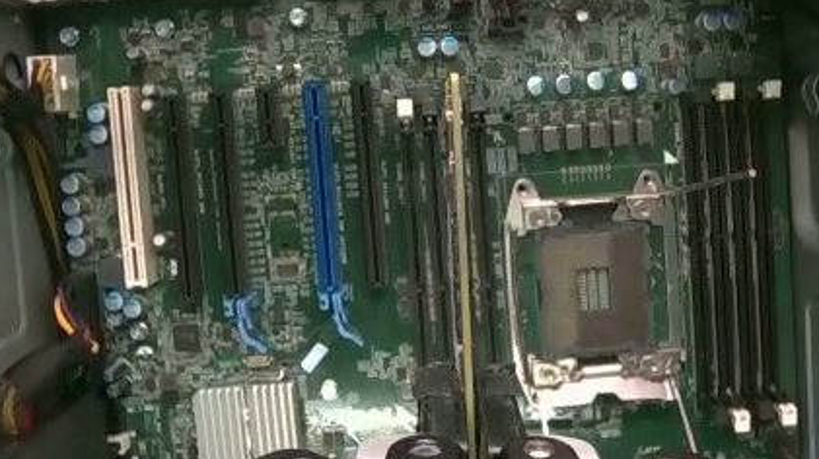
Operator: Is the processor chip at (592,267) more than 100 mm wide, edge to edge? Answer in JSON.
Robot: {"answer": false}
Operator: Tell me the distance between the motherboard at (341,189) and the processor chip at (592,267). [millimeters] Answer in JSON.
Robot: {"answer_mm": 117}
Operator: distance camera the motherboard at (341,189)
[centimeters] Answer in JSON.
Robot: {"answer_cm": 34.0}
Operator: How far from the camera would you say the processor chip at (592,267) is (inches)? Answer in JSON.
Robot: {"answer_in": 13.4}
